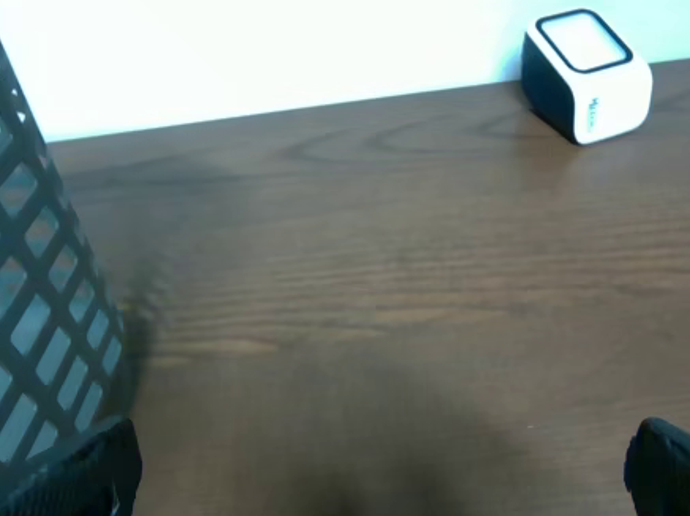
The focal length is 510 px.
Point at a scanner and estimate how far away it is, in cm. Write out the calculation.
Pixel: (589, 76)
Endpoints: (529, 28), (634, 130)
Apparent span = sqrt((634 - 529)^2 + (130 - 28)^2) = 146 px
Real span ≈ 13.9 cm
Distance = focal length * real span / apparent span = 510 * 13.9 / 146 = 48.6 cm
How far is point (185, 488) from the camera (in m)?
0.283
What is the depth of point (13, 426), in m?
0.207
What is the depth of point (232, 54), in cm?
54.1
